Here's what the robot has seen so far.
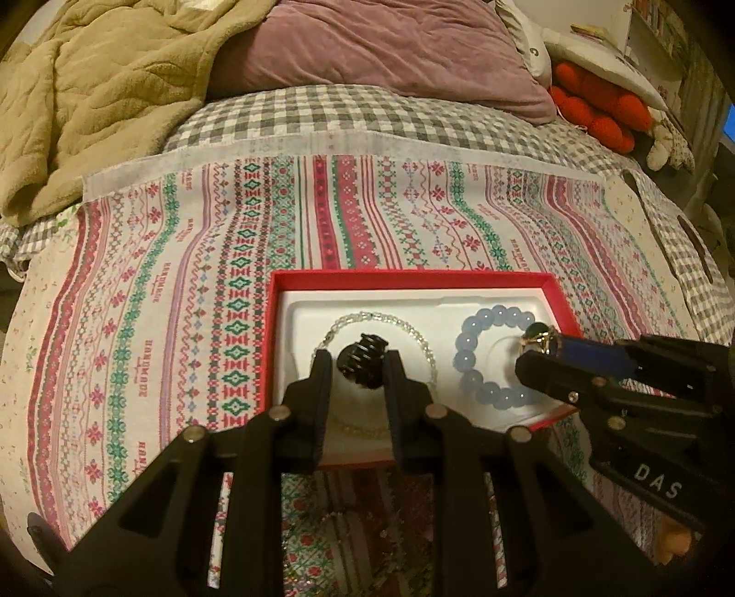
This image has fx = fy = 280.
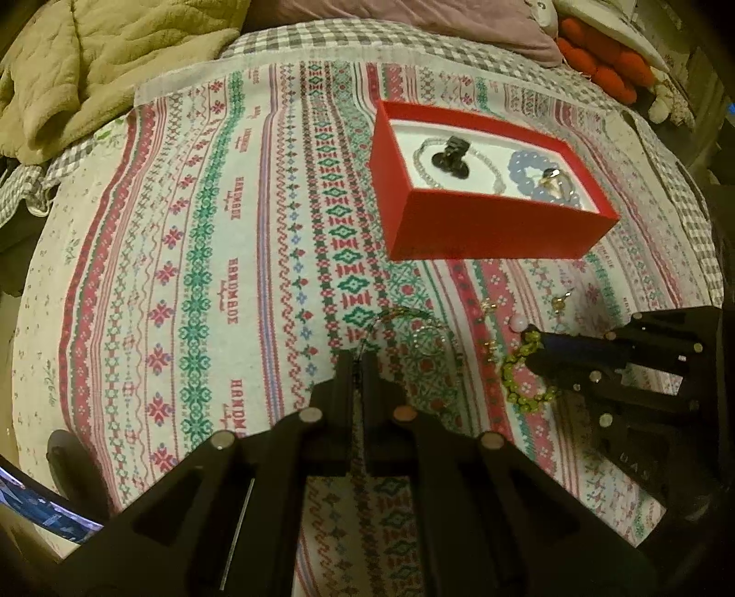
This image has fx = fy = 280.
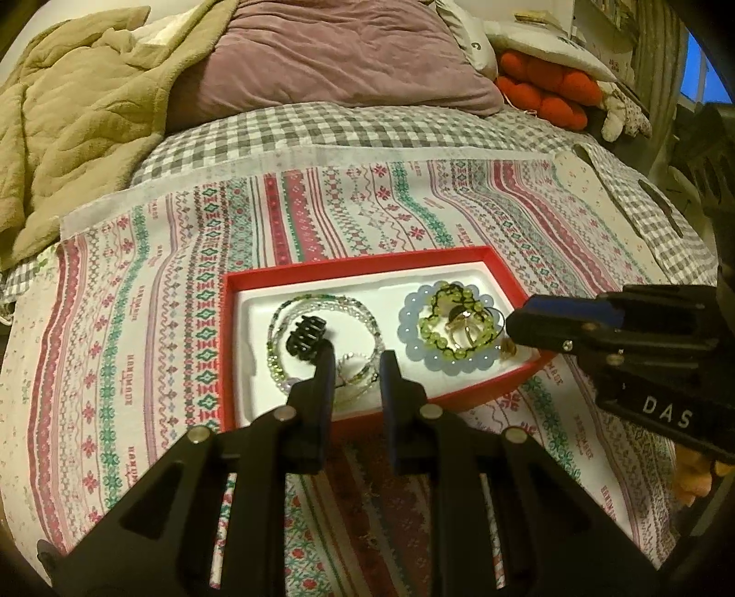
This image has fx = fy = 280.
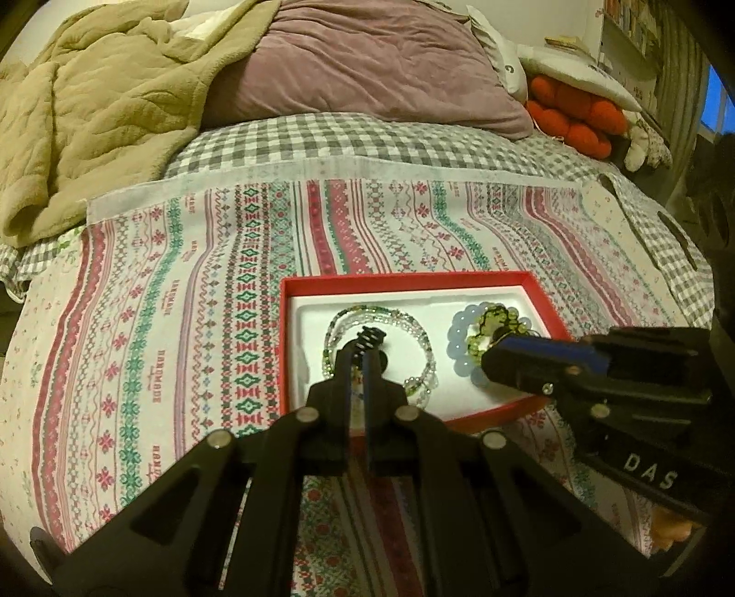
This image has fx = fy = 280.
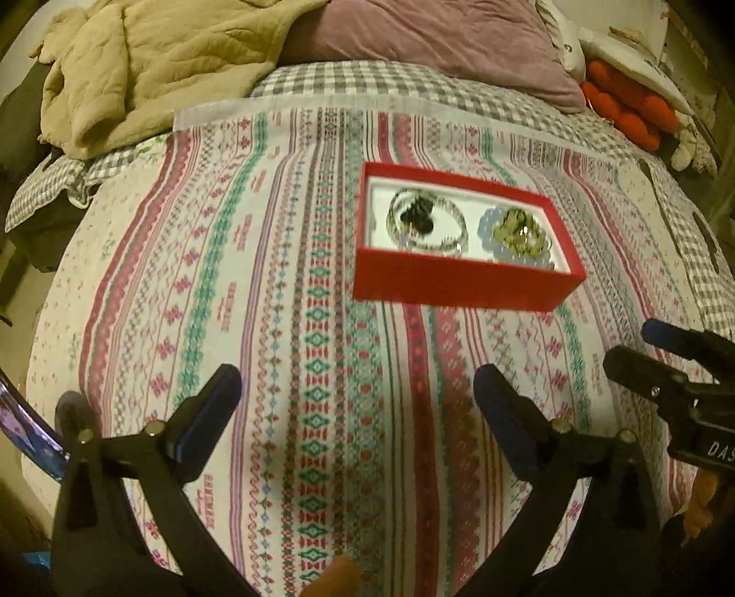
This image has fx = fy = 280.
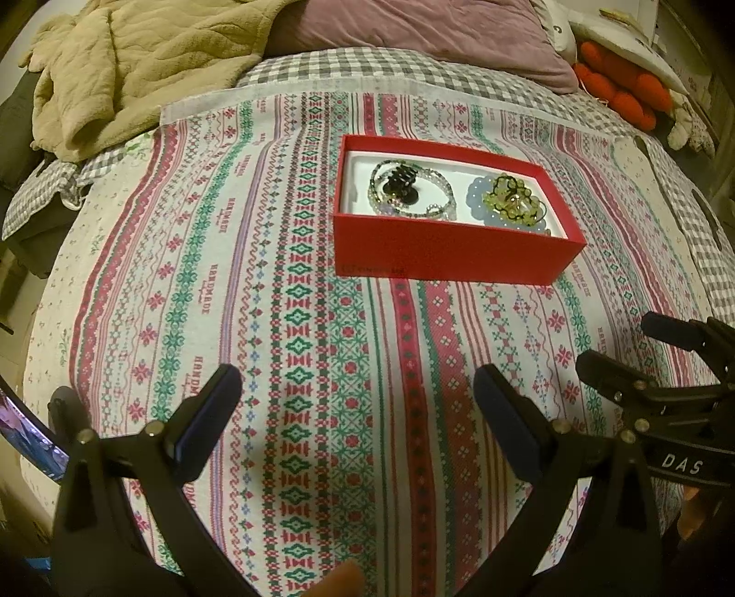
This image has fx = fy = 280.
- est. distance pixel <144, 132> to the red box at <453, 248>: 48.9 cm
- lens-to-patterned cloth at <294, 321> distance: 17.3 cm
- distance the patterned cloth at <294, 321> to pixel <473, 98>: 38.9 cm
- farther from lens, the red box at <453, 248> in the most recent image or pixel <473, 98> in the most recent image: Pixel <473, 98> in the most recent image
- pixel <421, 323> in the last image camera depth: 17.8 cm
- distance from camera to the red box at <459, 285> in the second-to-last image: 18.1 cm
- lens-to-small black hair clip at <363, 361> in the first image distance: 11.9 cm
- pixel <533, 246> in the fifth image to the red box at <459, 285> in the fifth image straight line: 6.7 cm
